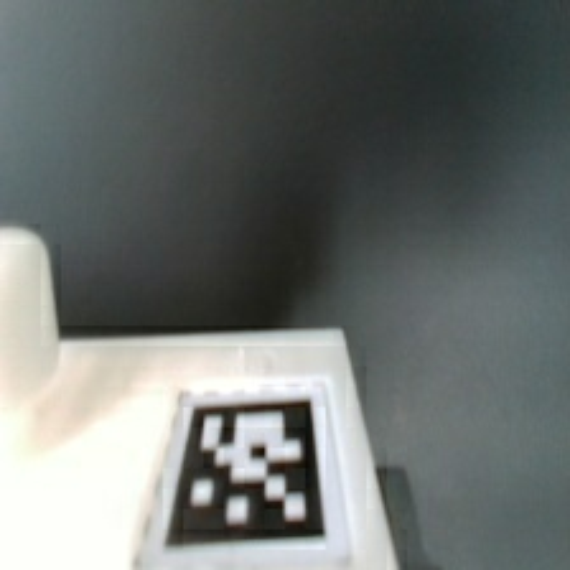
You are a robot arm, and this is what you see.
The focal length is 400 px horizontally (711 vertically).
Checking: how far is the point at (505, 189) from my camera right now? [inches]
4.1 inches
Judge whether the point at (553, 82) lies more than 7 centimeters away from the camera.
yep
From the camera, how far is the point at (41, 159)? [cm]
10.2 centimeters
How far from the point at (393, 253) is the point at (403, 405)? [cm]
2.6 centimeters
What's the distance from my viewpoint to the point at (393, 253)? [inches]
4.2 inches
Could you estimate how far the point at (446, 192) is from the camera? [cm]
10.5 centimeters
